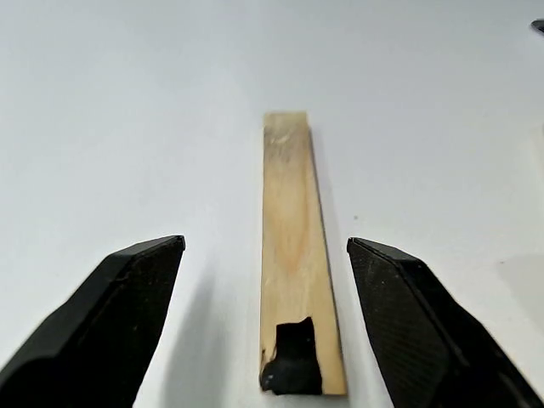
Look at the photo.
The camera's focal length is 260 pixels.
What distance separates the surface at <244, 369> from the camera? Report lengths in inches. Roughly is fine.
4 in.

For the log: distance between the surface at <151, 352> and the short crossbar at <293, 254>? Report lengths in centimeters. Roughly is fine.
6 cm.

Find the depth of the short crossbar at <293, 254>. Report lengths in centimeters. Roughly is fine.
11 cm.

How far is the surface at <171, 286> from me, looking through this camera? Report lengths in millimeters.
92 mm.

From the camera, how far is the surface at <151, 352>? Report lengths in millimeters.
77 mm.

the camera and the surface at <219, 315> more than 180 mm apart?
Nope.

